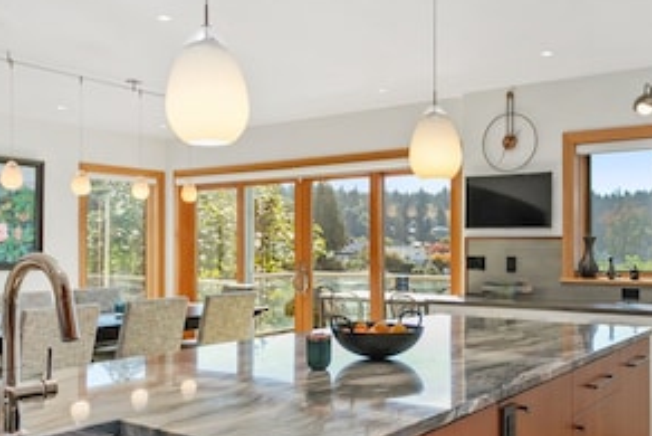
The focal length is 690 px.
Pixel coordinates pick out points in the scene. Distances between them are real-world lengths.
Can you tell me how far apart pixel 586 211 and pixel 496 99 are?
113cm

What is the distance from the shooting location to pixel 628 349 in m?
2.76

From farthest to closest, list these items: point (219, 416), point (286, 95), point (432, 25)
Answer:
point (286, 95)
point (432, 25)
point (219, 416)

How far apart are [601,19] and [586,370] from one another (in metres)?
2.23

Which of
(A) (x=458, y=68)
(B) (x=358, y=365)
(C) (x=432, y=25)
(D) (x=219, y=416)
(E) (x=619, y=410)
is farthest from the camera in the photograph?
(A) (x=458, y=68)

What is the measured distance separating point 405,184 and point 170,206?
3.14 metres

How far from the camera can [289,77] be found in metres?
5.23

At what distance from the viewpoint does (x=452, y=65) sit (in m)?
4.79

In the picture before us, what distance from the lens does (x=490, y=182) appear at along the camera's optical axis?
534 centimetres

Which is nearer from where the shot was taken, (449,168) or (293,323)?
(449,168)

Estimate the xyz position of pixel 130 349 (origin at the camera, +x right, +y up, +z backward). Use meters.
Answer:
(-1.14, -0.79, -4.21)

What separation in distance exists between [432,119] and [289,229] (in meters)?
4.47

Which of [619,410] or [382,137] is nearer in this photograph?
[619,410]

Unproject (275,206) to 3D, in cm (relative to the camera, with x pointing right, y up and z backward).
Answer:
(-50, 11, -743)

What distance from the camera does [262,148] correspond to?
7.40m

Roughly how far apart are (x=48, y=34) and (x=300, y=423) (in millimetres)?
3592

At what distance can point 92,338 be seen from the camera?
4145mm

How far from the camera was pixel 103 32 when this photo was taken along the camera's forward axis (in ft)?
14.0

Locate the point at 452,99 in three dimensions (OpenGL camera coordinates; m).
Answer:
(1.08, 0.99, -5.79)

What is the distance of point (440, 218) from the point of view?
607cm

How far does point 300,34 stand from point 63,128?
13.1 ft

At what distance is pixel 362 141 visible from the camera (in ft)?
21.4

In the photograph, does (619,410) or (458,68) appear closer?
(619,410)
